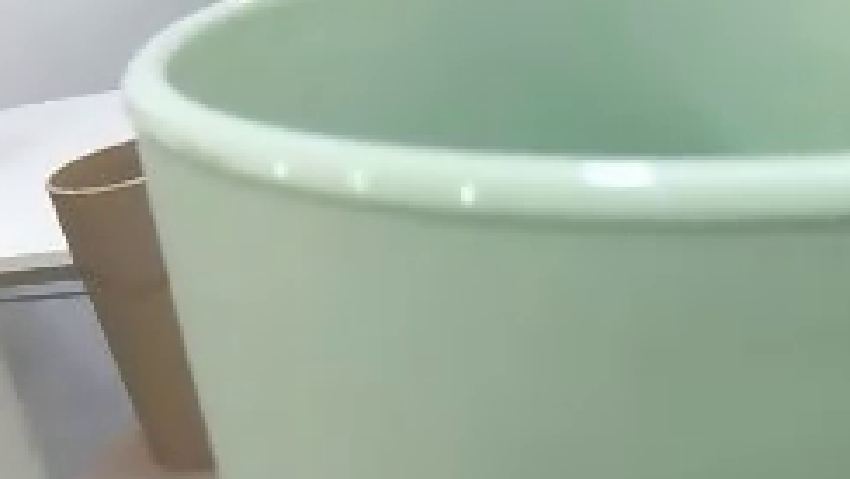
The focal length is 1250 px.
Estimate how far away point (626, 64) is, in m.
0.125
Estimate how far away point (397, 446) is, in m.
0.068
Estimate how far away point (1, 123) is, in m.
1.577
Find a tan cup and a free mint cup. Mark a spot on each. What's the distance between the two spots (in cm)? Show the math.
Tan cup: pixel (98, 196), depth ≈ 57.2 cm
Free mint cup: pixel (699, 321), depth ≈ 6.0 cm
Offset across the image ≈ 25.0 cm
Depth offset = 57.2 - 6.0 = 51.2 cm
Total distance = sqrt(offset across the image^2 + depth offset^2) = sqrt(25.0^2 + 51.2^2) = 57.0 cm
